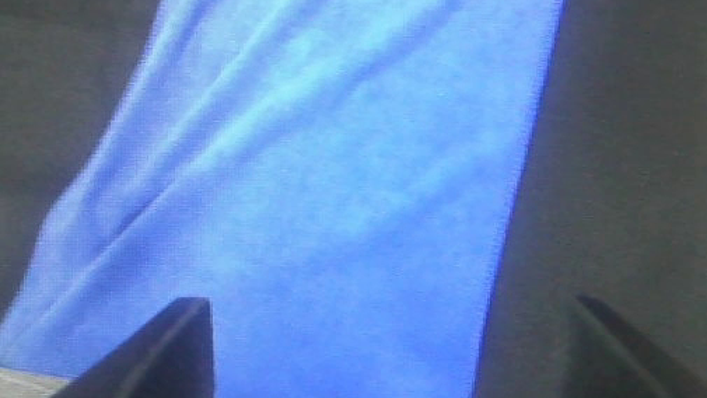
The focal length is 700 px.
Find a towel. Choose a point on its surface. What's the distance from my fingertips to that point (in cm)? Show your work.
Where the fingertips would meet: pixel (382, 347), depth ≈ 12.0 cm
Towel: pixel (304, 164), depth ≈ 48.2 cm
Ahead = object depth - fingertip depth = 48.2 - 12.0 = 36.2 cm
Right of the fingertips ≈ -5.3 cm
Down from the fingertips ≈ -3.2 cm
Total distance = √(ahead² + right² + down²) = √(36.2² + (-5.3)² + (-3.2)²) = 36.7 cm
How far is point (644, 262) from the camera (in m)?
0.423
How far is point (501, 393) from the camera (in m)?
0.418
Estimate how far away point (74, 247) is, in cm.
49.9
